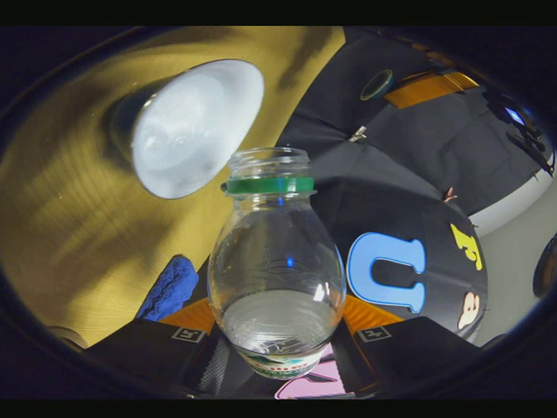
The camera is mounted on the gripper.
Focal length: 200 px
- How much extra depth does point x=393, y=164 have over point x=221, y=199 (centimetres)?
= 23.8
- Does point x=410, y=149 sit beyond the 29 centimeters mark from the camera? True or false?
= true
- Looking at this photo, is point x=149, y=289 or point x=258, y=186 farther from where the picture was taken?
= point x=149, y=289
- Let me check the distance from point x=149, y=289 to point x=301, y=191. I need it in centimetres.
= 16.8
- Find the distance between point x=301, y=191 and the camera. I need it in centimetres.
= 7.3
